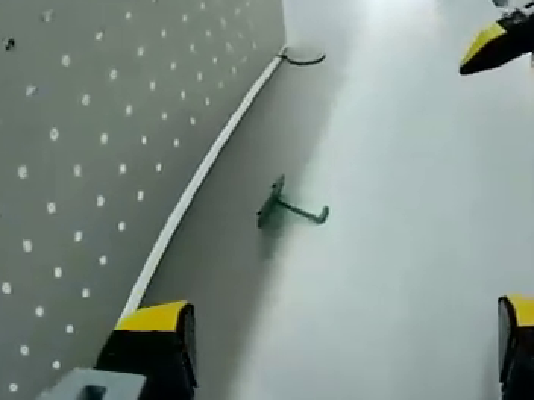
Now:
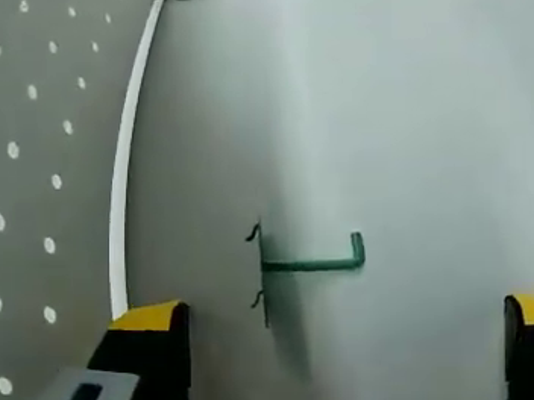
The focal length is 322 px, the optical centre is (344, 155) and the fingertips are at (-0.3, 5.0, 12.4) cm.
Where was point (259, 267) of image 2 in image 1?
[271, 202]
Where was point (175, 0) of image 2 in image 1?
[287, 63]
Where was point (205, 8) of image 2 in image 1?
[305, 76]
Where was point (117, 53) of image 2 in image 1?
[230, 83]
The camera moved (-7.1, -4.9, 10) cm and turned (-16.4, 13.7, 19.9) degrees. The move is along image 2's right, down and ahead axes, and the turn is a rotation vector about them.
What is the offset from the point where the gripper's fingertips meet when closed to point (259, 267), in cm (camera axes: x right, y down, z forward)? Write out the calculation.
Match in image 1: (271, 202)
Lens distortion: small
Corrected for the turn = (271, 202) rotated by (16.4, -13.7, -19.9) degrees = (192, 149)
Parallax in y = 149 − 267 = -118 px
Pixels from centre = 149 − 155 = -6 px
Depth = (focal length × move down − pixels from centre × move ahead) ÷ parallax = (322 × (-4.9) − (-6) × 10) ÷ (-118) = (-1577.8 − (-60)) ÷ (-118) = -1517.8 ÷ (-118) = 12.9 cm
Right of the camera ≈ -3.7 cm
Down from the camera ≈ 4.8 cm
From the fingertips = (right, down, depth) − fingertips = (-3.7, 4.8, 12.9) − (-0.3, 5.0, 12.4) = (-3.4, -0.2, 0.5) cm
Is that point where the fingertips would close? maybe
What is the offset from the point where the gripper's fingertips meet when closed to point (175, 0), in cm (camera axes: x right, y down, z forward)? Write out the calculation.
Match in image 1: (287, 63)
Lens distortion: too large to triangulate
Estimated depth ≈ 21.8 cm
Right of the camera ≈ -14.0 cm
Down from the camera ≈ -12.9 cm
From the fingertips = (right, down, depth) − fingertips = (-14.0, -12.9, 21.8) − (-0.3, 5.0, 12.4) = (-13.7, -17.9, 9.4) cm
Is that point where the fingertips would close? no
